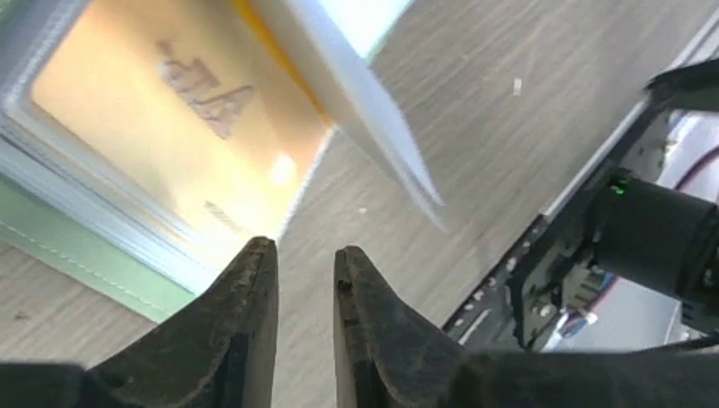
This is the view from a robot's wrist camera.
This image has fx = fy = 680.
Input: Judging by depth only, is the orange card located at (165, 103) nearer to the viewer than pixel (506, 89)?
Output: Yes
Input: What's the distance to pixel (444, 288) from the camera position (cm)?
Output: 33.5 cm
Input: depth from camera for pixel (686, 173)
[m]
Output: 0.558 m
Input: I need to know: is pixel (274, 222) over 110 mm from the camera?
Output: Yes
